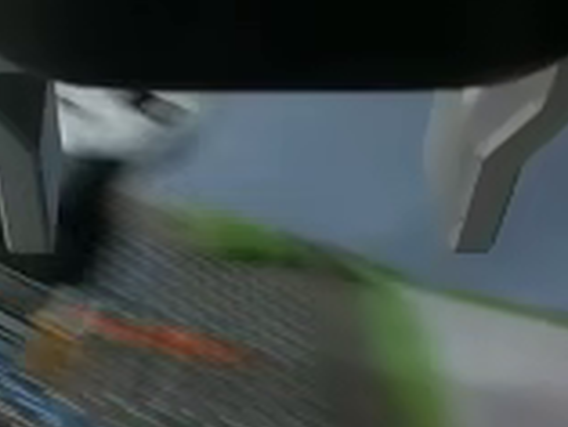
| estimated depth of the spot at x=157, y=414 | 520 mm |
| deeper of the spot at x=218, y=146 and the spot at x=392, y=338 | the spot at x=218, y=146 |
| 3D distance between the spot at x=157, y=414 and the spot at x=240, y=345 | 96 mm |
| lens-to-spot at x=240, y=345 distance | 607 mm |
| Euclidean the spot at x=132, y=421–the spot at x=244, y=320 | 138 mm |
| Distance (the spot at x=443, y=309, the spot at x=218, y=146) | 241 mm |
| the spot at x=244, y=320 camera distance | 634 mm |
